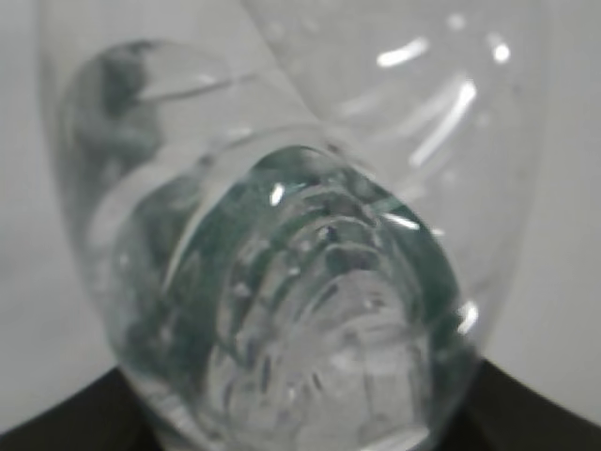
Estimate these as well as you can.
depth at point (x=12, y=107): 24.9 cm
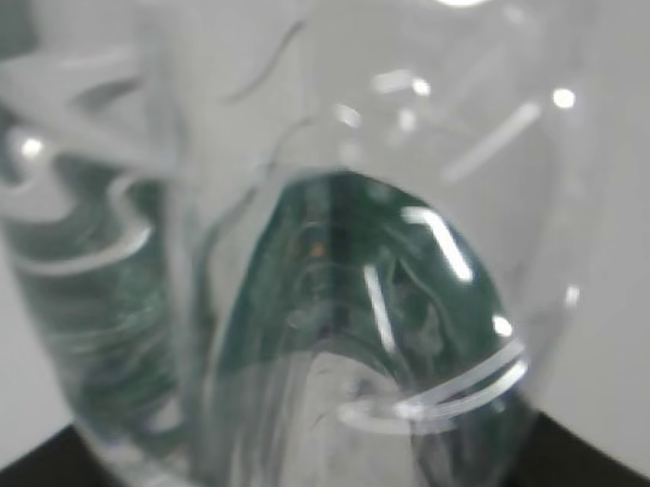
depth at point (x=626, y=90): 31.5 cm
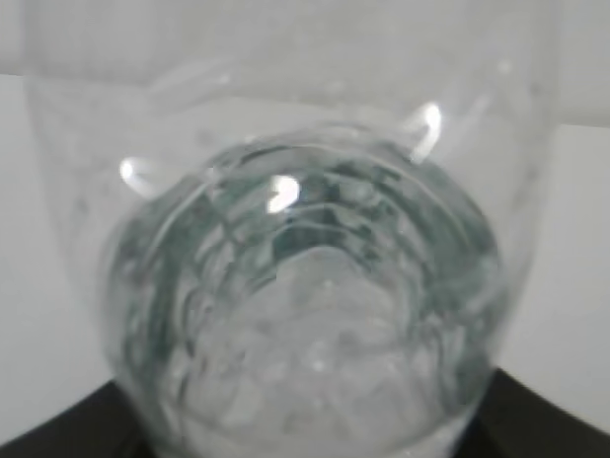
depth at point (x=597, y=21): 32.2 cm
